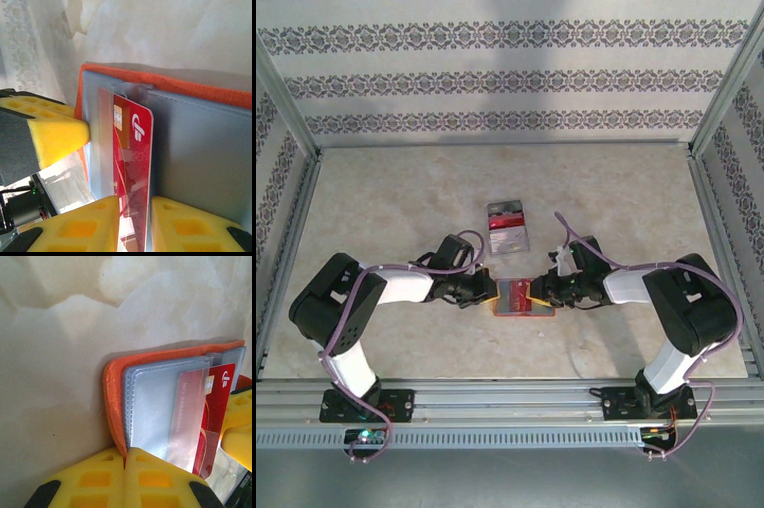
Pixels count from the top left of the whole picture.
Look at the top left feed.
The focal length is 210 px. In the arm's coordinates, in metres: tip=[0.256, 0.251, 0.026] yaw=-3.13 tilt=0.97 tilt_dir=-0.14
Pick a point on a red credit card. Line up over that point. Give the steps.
Red credit card: at (132, 158)
Where the gripper would land: (137, 205)
Error right in the image ≈ -0.005 m
Error up in the image ≈ 0.021 m
Image right, in the arm's axes = (cos(yaw), sin(yaw)) = (cos(-3.13), sin(-3.13)) = (-1.000, -0.012)
Image up, in the arm's axes = (-sin(yaw), cos(yaw)) = (0.012, -1.000)
Move = error right × image right + error up × image up = -0.005 × (-1.000, -0.012) + 0.021 × (0.012, -1.000) = (0.005, -0.021) m
Goal = tip + move = (0.256, 0.251) + (0.005, -0.021) = (0.261, 0.230) m
Distance to move = √(0.005² + (-0.021)²) = 0.022 m
Lined up to begin with (within 0.02 m)? 0.022 ≥ 0.02, so no
